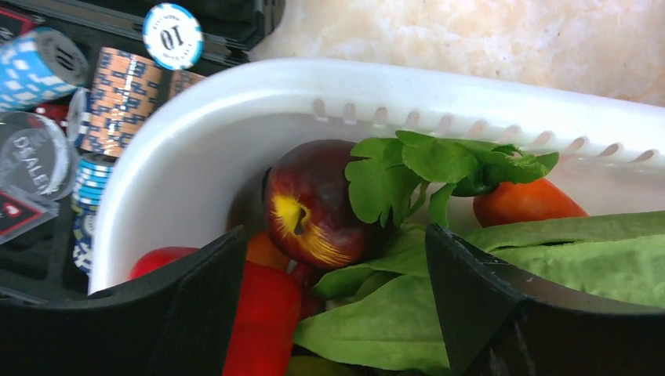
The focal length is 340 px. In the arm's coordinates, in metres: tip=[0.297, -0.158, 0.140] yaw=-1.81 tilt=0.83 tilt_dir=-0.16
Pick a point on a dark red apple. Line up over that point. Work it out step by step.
Dark red apple: at (317, 231)
Going straight down, the gripper lands at: (340, 227)
Gap right in the image ≈ -0.012 m
Gap up in the image ≈ -0.003 m
Image right, in the arm's axes = (cos(yaw), sin(yaw)) = (cos(-1.81), sin(-1.81)) = (-0.237, -0.972)
Image up, in the arm's axes = (-sin(yaw), cos(yaw)) = (0.972, -0.237)
Move = gap right × image right + gap up × image up = -0.012 × (-0.237, -0.972) + (-0.003) × (0.972, -0.237) = (0.000, 0.012) m
New position = tip + move = (0.297, -0.158) + (0.000, 0.012) = (0.297, -0.146) m
Length of the move = √(0.000² + 0.012²) = 0.012 m
Lined up before moving (within 0.02 m)? 0.012 < 0.02, so yes
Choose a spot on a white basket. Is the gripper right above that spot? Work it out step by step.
White basket: at (270, 105)
Going straight down, the gripper lands at: (340, 227)
Gap right in the image ≈ -0.024 m
Gap up in the image ≈ 0.051 m
Image right, in the arm's axes = (cos(yaw), sin(yaw)) = (cos(-1.81), sin(-1.81)) = (-0.237, -0.972)
Image up, in the arm's axes = (-sin(yaw), cos(yaw)) = (0.972, -0.237)
Move = gap right × image right + gap up × image up = -0.024 × (-0.237, -0.972) + 0.051 × (0.972, -0.237) = (0.055, 0.011) m
New position = tip + move = (0.297, -0.158) + (0.055, 0.011) = (0.352, -0.147) m
Length of the move = √(0.055² + 0.011²) = 0.056 m
Lined up (within 0.02 m)? 0.056 ≥ 0.02, so no
